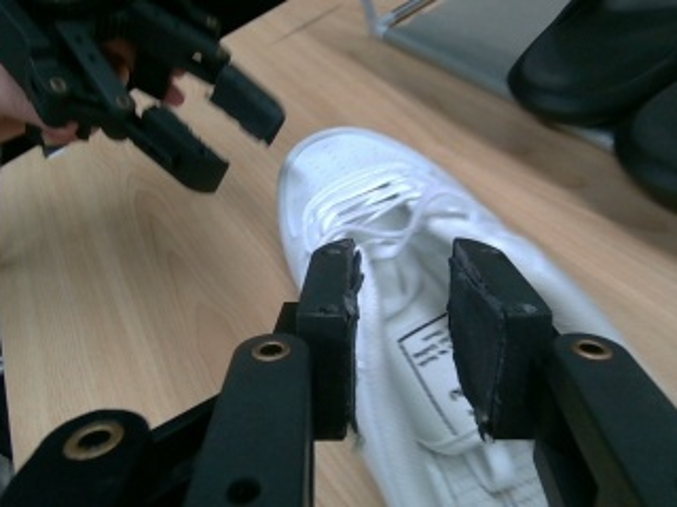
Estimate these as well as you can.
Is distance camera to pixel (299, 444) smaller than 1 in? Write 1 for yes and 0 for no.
0
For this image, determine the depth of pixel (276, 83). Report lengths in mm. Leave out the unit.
425
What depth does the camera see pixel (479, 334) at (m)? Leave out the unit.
0.083
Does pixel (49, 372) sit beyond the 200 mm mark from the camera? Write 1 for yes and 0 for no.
1
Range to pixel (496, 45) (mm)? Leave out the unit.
355
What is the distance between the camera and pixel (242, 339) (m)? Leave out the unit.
0.266
